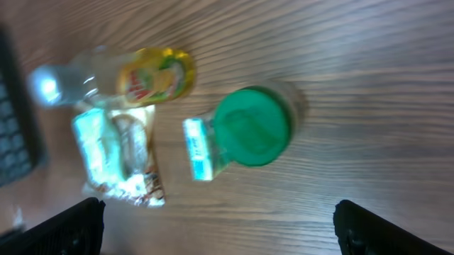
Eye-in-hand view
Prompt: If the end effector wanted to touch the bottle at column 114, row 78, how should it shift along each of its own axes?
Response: 9.6 centimeters left; 2.7 centimeters up; 12.6 centimeters forward

